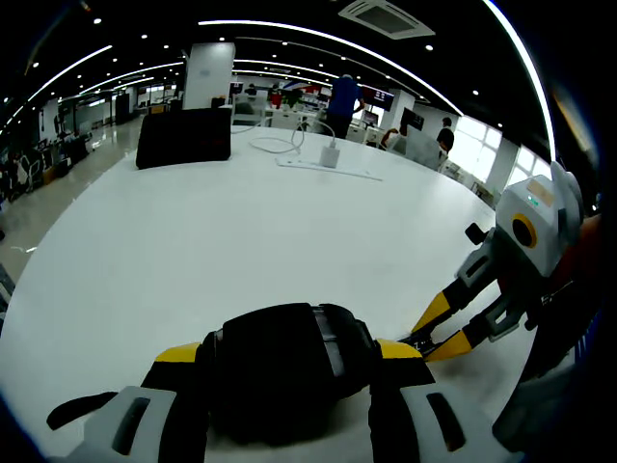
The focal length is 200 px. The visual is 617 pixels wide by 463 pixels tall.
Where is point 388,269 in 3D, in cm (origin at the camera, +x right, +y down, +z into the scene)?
(11.5, 3.1, 23.4)

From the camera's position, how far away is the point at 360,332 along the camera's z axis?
0.082 m

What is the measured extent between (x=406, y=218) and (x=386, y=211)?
1.89 inches

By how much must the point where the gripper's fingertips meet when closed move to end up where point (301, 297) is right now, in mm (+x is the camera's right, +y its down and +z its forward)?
(1, -10, 66)

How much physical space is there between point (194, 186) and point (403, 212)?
1.319ft

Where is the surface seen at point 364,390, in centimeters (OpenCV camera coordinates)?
(5.2, 11.0, 12.0)

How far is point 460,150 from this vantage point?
12.661 feet

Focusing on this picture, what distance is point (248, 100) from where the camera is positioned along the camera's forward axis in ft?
8.248

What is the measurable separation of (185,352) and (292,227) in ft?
0.668

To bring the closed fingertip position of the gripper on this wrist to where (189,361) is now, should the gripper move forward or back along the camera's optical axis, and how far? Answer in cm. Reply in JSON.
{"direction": "back", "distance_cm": 4.2}

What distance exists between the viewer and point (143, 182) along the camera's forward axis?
0.293m

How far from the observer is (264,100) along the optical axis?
2555 mm

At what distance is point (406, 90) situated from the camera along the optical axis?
415.2 cm

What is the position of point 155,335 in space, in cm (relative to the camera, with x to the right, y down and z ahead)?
(-11.0, 7.1, 12.1)

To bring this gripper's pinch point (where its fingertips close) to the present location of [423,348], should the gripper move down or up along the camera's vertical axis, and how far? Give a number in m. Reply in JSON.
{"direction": "down", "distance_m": 0.033}

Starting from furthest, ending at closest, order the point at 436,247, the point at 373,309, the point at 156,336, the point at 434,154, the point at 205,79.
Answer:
the point at 205,79 > the point at 434,154 > the point at 436,247 > the point at 373,309 > the point at 156,336

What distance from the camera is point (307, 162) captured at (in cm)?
49.4

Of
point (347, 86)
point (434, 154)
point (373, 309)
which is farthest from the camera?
point (347, 86)

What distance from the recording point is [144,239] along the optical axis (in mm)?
193

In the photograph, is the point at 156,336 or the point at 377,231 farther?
the point at 377,231

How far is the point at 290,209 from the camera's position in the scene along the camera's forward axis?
0.967 ft

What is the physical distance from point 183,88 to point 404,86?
6.076 meters

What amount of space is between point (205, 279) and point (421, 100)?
24.165ft

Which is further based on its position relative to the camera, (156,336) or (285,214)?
(285,214)

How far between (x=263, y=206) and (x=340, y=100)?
3121 mm

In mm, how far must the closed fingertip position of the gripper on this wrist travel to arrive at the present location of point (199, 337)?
80

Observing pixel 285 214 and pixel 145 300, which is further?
pixel 285 214
